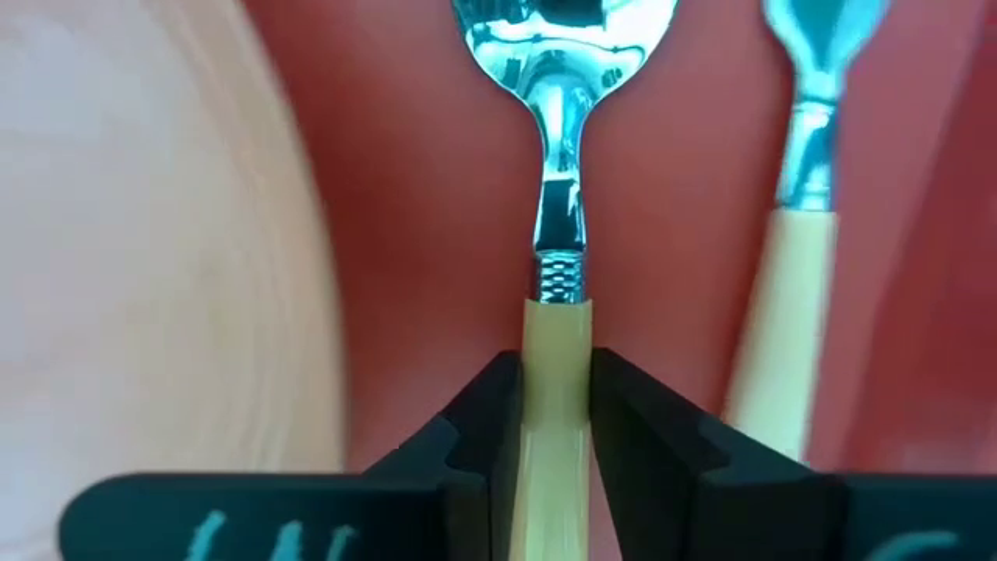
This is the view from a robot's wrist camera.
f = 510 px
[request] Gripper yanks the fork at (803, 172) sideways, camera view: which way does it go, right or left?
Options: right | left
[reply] left
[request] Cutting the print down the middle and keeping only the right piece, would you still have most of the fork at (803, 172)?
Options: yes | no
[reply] yes
